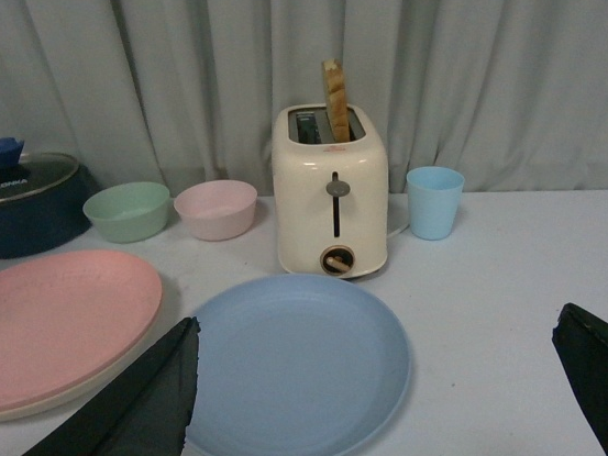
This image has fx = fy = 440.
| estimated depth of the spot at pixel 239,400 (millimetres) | 386 |
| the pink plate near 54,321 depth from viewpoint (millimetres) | 486 |
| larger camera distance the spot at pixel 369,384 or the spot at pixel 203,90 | spot at pixel 203,90 |
